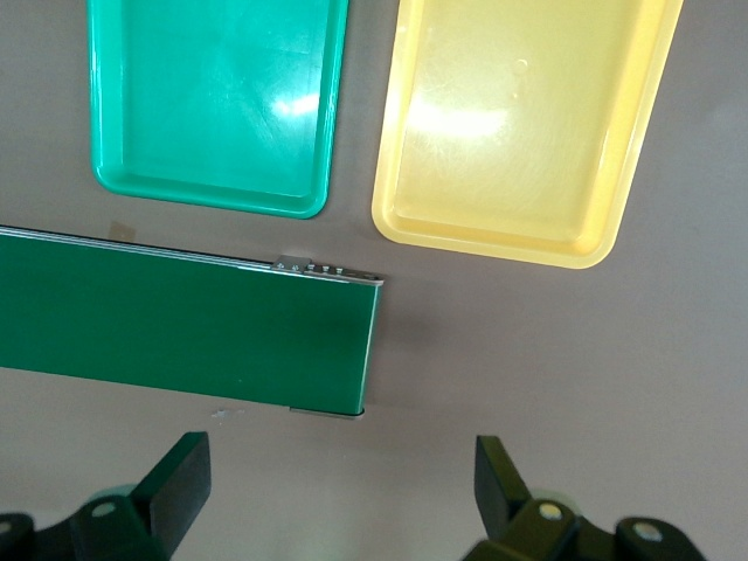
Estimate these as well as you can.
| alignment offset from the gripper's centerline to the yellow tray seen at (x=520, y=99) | Right: 16.5 cm and up: 21.4 cm. |
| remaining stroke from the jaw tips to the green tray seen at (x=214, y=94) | 34.4 cm. |
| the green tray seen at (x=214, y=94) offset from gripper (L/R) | Left: 15.9 cm. |
